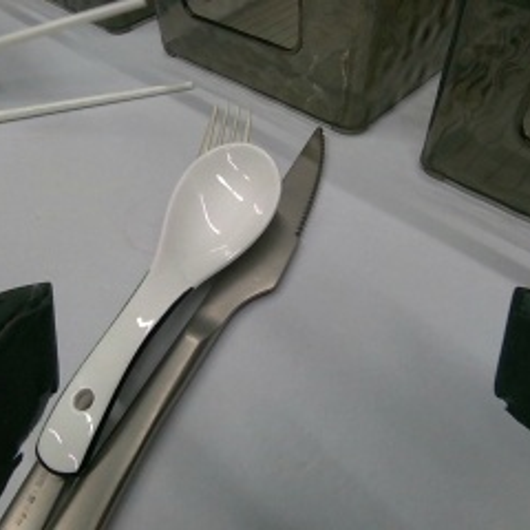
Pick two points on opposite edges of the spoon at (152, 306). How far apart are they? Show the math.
Real span ≈ 13.4 cm
Edge pixels: (46, 467), (258, 149)
Span in pixels = √((258 − 46)² + (467 − 149)²) = 382 px
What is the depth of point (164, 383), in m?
0.155
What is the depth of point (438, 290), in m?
0.168
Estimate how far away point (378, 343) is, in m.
0.158
